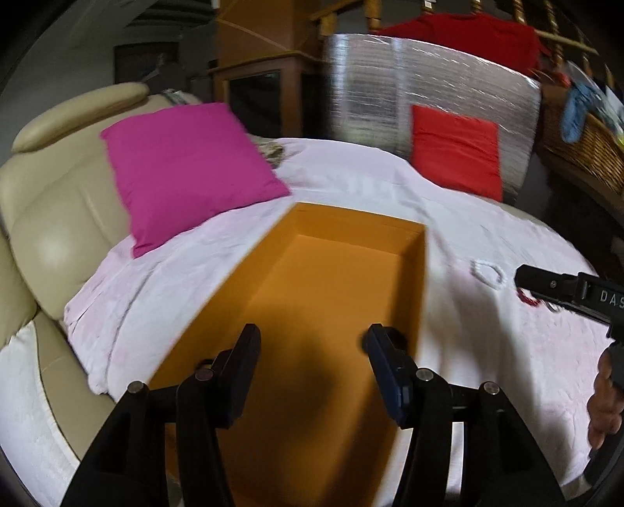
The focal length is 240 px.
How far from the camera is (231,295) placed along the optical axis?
0.840 ft

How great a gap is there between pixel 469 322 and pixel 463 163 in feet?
2.449

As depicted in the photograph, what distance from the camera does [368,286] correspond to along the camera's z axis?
11.84 inches

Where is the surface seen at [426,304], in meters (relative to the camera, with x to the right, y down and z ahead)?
(0.150, 0.048, 0.283)

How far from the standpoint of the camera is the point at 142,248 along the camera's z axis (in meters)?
0.394

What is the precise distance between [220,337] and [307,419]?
0.423ft

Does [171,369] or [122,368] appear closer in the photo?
[171,369]

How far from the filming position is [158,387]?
0.163 m

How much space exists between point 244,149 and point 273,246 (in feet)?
1.134

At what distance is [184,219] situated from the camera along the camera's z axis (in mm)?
425

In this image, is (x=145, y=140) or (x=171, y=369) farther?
(x=145, y=140)

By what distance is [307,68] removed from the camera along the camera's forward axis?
0.764 metres

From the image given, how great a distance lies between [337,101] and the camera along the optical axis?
906 millimetres

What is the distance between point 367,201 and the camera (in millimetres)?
536

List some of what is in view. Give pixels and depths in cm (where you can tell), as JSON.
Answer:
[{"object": "magenta cushion", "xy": [183, 168], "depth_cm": 41.8}, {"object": "foil-wrapped panel", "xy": [390, 86], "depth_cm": 78.0}, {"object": "red cushion", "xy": [456, 152], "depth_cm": 71.5}, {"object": "white bracelet", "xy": [488, 273]}, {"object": "wicker basket", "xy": [585, 144]}, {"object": "pale pink sheet", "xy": [351, 179], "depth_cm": 61.0}]

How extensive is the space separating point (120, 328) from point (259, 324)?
23.2 centimetres

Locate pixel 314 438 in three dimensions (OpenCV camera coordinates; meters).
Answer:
(0.003, 0.150, 0.172)

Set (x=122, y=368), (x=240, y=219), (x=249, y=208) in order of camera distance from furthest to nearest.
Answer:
1. (x=249, y=208)
2. (x=240, y=219)
3. (x=122, y=368)
